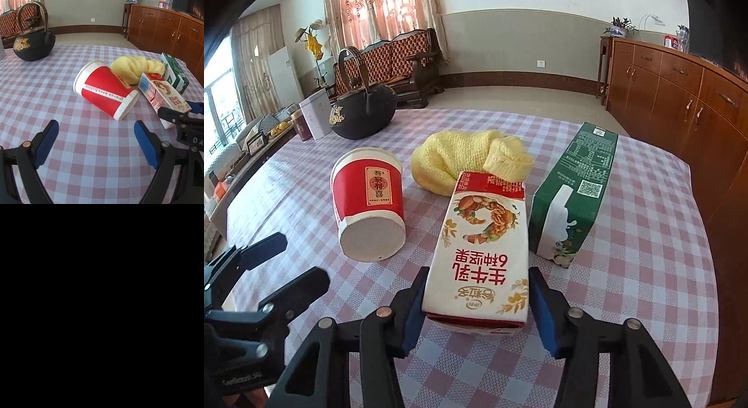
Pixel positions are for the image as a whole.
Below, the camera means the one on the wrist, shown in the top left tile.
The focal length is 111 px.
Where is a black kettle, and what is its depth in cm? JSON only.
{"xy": [34, 44], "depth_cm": 25.6}
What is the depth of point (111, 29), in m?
2.268
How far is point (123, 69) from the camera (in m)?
0.199
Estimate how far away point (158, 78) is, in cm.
19.0
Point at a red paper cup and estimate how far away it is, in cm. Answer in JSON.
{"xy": [106, 91], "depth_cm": 14.3}
